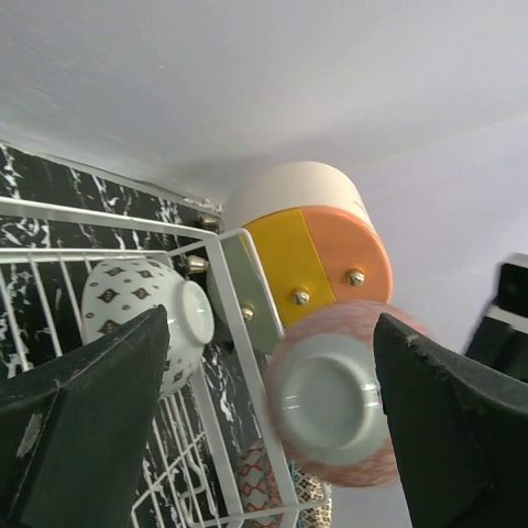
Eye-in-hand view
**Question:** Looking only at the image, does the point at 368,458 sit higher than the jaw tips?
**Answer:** No.

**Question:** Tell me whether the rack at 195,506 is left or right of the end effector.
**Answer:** The answer is left.

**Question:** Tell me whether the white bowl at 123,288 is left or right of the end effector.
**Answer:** The answer is left.

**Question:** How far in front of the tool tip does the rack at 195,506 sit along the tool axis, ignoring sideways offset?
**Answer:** 0.7 centimeters or so.

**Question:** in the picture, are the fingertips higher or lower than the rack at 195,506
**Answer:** In the picture, the fingertips appear higher than the rack at 195,506.

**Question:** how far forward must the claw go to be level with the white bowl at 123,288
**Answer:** Around 9.3 centimeters to go.

